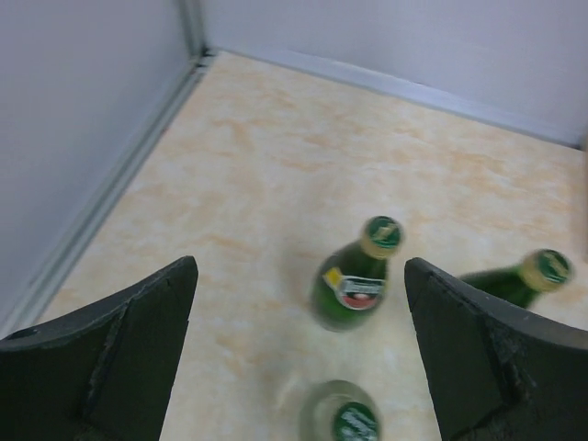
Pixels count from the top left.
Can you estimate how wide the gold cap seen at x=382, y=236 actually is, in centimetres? About 2.7 cm.
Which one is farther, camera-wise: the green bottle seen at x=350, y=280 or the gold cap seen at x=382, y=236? The green bottle is deeper.
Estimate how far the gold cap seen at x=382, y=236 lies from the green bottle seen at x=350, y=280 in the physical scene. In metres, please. Just about 0.060 m.
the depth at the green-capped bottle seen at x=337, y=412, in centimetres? It's roughly 20.3 cm from the lens.
